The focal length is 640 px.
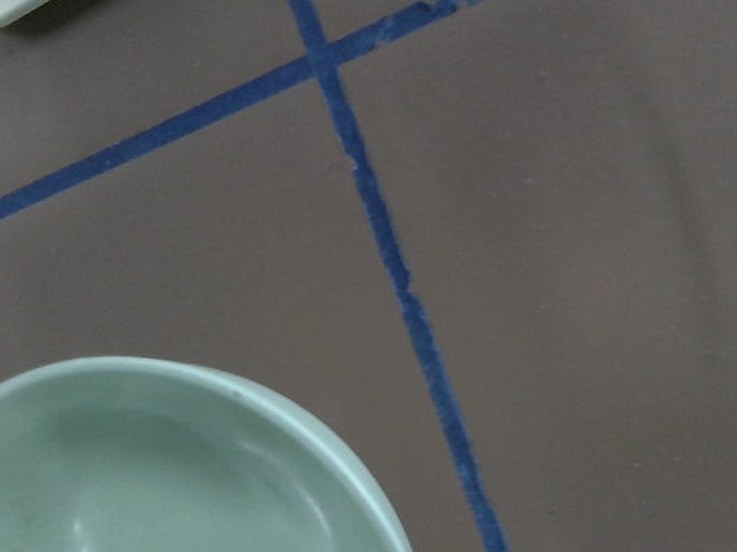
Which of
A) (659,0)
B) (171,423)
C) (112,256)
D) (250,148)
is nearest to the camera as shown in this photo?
(171,423)

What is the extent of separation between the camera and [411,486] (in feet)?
0.925

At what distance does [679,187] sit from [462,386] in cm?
11.6

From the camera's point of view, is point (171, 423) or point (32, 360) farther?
point (32, 360)

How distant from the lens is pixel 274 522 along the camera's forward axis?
188 millimetres

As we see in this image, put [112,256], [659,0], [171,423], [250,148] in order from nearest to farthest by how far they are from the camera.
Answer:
[171,423] < [659,0] < [250,148] < [112,256]

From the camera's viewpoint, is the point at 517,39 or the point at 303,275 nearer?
the point at 517,39

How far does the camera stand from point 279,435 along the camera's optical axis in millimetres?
185

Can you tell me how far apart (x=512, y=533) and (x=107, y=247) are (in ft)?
0.750

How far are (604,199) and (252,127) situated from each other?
0.151m

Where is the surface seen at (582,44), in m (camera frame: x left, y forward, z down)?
(-0.081, 0.244, -0.088)

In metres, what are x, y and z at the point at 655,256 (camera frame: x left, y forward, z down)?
(-0.111, 0.246, -0.008)

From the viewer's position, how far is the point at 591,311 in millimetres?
254

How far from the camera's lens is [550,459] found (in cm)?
26.5

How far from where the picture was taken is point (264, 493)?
18.8 cm

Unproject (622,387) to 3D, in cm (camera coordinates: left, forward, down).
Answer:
(-10.2, 25.5, 4.5)

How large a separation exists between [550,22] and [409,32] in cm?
5.5

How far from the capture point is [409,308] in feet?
0.896

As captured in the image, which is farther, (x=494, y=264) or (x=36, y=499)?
(x=494, y=264)

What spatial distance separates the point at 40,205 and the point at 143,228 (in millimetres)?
58

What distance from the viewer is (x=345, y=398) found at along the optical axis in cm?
28.5

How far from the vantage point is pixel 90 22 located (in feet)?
0.968

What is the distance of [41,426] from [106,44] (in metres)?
0.187
